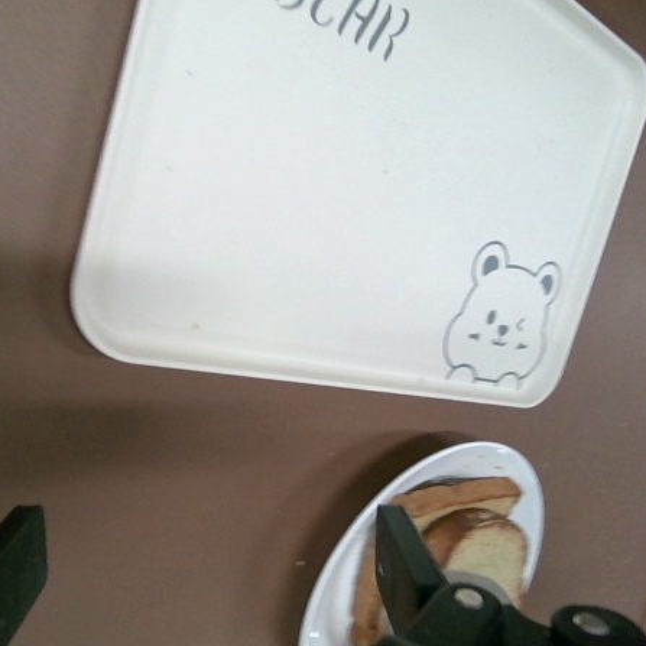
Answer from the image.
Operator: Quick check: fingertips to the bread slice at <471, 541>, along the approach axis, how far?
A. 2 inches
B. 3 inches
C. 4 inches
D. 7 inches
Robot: D.
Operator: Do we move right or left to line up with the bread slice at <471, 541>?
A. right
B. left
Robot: A.
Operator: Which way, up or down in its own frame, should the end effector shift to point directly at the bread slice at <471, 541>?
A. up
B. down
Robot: B.
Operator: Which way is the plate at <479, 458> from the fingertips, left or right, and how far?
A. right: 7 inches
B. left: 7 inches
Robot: A.
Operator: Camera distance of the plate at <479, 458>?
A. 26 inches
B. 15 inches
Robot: B.
